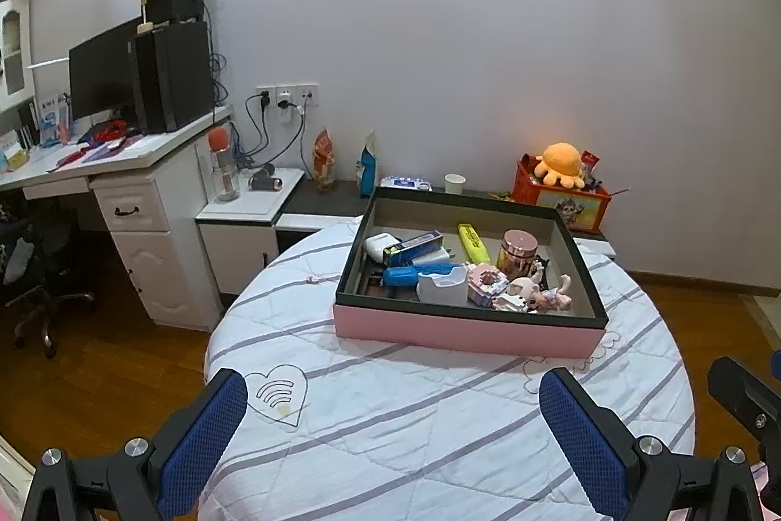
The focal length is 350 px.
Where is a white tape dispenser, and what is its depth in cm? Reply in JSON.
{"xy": [443, 288], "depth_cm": 35.4}
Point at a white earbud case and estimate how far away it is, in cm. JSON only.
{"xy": [380, 246], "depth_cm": 42.5}
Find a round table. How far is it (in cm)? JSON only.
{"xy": [399, 494], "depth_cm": 23.2}
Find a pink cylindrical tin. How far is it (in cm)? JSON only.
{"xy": [517, 250], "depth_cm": 40.7}
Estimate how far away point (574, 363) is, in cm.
33.3
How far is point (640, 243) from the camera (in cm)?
142.8
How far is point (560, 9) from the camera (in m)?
0.883
